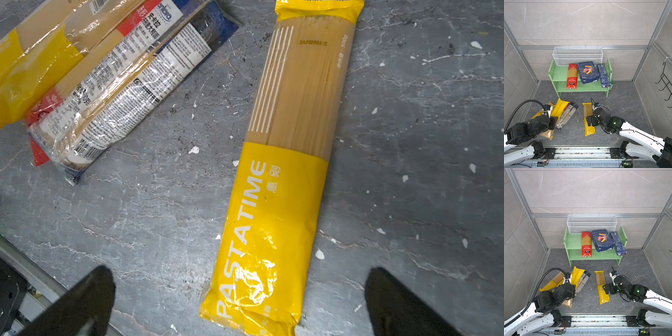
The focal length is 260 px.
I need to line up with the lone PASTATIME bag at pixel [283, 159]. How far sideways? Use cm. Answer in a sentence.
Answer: That's 4.0 centimetres right.
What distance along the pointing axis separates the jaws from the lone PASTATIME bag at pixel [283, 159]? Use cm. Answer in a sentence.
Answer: That'd be 13.4 centimetres.
